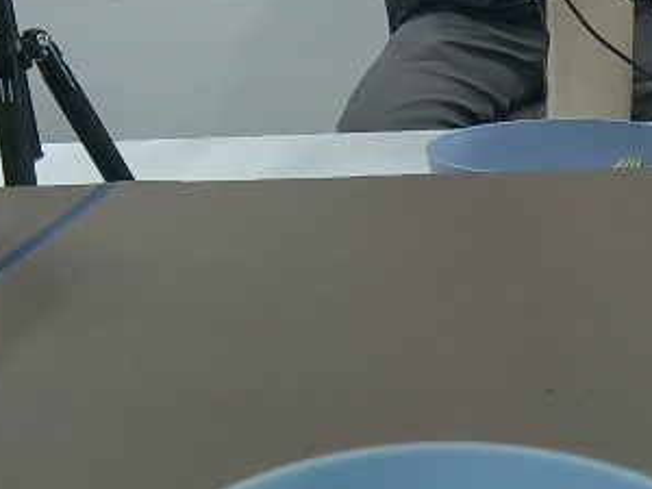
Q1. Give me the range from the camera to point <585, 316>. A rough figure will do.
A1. 16 inches

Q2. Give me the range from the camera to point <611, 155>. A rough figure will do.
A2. 31 inches

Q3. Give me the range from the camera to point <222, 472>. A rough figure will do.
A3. 12 inches

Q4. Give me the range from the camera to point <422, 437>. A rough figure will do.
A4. 12 inches

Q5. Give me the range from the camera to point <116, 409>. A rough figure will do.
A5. 14 inches

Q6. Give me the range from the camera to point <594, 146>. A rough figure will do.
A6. 31 inches

